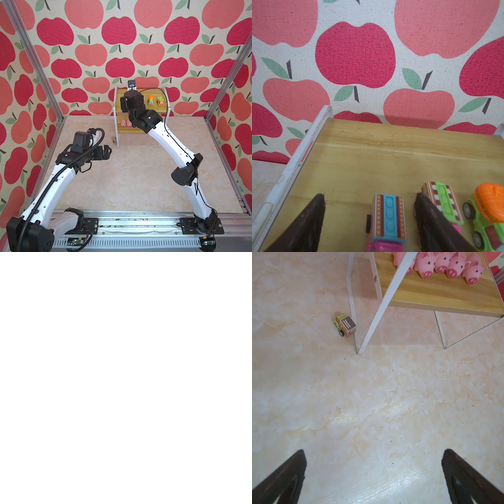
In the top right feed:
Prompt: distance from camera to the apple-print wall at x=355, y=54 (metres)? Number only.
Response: 0.314

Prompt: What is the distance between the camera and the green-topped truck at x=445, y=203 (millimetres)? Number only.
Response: 123

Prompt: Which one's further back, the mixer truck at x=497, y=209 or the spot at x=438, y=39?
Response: spot at x=438, y=39

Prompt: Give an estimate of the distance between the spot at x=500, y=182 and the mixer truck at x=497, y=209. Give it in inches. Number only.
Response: 3.0

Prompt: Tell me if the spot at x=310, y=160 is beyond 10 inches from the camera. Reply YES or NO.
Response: NO.

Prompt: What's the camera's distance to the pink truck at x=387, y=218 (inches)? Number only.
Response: 4.4

